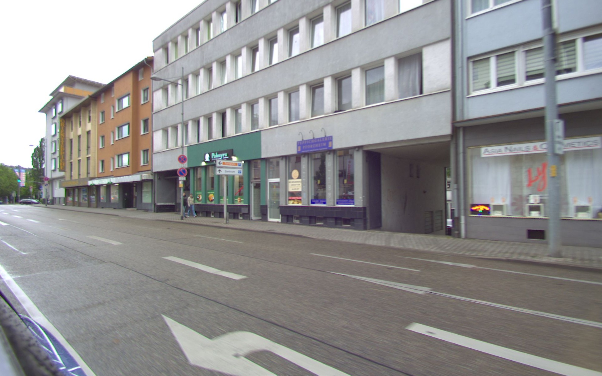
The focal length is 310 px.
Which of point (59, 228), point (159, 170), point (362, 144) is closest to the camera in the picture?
point (362, 144)

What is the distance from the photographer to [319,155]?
1789 cm

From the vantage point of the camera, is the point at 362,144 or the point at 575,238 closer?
the point at 575,238

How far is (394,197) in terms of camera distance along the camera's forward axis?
15950 millimetres

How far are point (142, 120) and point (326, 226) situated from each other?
22.1 metres

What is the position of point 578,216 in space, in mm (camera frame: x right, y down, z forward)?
(8499, 856, 9410)

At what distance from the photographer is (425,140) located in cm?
1195

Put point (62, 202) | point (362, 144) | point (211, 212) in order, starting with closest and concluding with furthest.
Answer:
point (362, 144)
point (211, 212)
point (62, 202)

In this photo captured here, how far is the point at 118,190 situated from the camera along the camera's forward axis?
106 feet

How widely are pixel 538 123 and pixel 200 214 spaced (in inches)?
773

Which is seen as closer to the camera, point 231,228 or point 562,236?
point 562,236

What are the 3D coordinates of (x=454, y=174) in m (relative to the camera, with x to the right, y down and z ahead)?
(5.68, -0.43, 11.22)

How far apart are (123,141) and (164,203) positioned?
8.19m

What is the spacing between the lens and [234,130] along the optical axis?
65.5 ft

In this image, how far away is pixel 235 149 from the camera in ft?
61.1

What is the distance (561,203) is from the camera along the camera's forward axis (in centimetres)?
965

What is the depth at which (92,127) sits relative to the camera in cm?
3749

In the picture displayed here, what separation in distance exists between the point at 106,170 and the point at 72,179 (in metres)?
12.2

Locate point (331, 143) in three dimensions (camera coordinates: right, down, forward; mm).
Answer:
(1645, -1974, 14440)

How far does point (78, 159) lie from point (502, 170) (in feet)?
160

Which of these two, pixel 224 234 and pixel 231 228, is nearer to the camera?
pixel 224 234

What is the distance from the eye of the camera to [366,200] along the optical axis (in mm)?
13794

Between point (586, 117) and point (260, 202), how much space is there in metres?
15.2
